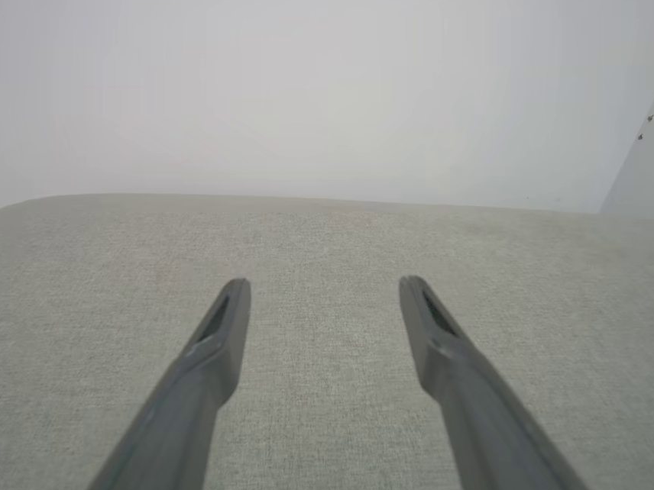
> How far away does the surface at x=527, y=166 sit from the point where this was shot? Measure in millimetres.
Around 668 mm.
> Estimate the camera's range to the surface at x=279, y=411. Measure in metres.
0.204 m or so.
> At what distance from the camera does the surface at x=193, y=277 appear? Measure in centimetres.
It's 28.6 cm away.
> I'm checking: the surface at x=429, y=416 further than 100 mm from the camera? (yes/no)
Yes.
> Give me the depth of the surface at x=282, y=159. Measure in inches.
Approximately 23.9 in.
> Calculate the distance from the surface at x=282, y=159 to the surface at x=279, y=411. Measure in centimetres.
approx 46.5 cm
